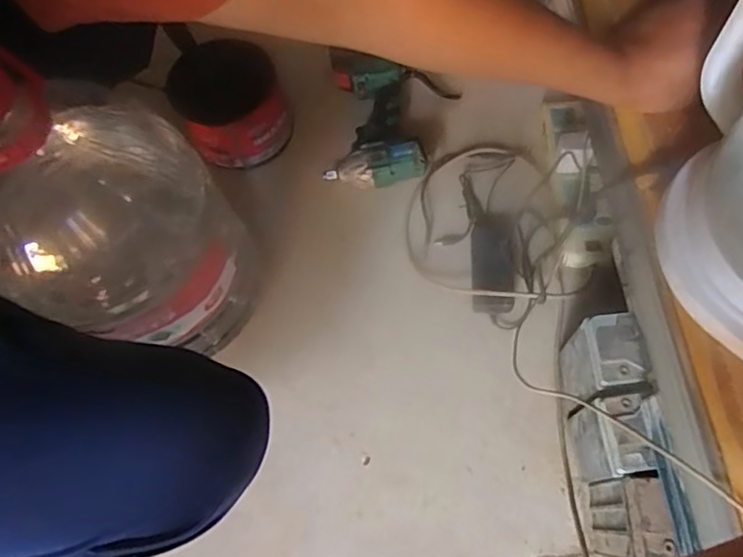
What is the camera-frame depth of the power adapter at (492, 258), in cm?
80.9
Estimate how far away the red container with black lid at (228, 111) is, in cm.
85.6
